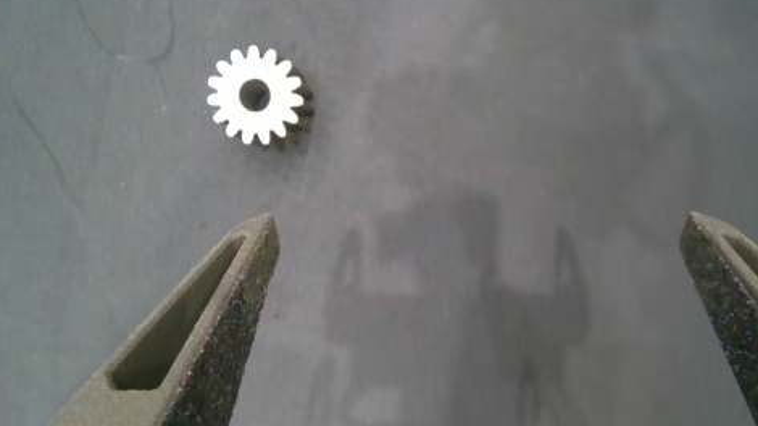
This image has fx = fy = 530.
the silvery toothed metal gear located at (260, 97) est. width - 41 mm
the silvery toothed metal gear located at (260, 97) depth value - 245 mm
